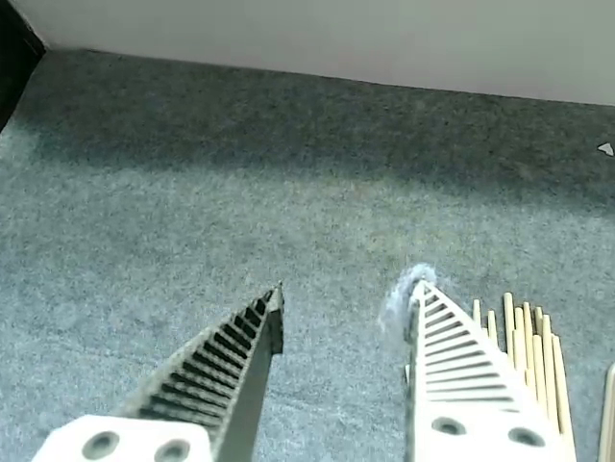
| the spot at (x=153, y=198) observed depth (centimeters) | 38.8 |
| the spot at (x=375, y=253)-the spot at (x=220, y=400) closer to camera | spot at (x=220, y=400) |
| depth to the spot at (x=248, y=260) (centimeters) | 35.4 |
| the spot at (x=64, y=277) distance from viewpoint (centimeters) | 36.6 |
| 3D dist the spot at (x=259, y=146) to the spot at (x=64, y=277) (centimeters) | 20.0 |
